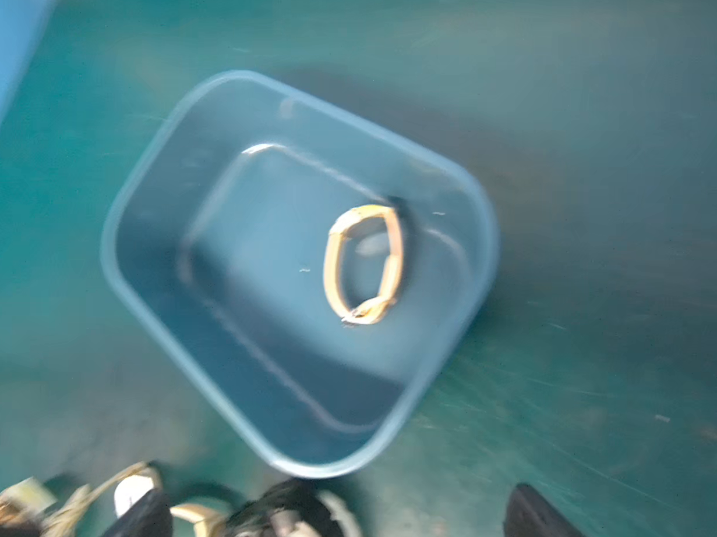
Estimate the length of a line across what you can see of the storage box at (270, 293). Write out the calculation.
Actual size ~ 17.2 cm
Edge pixels: (203, 396), (381, 127)
Size in the image = sqrt((381 - 203)**2 + (396 - 127)**2) = 323 px
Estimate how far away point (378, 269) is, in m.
0.263
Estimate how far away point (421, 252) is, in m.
0.254
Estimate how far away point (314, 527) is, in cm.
21.0
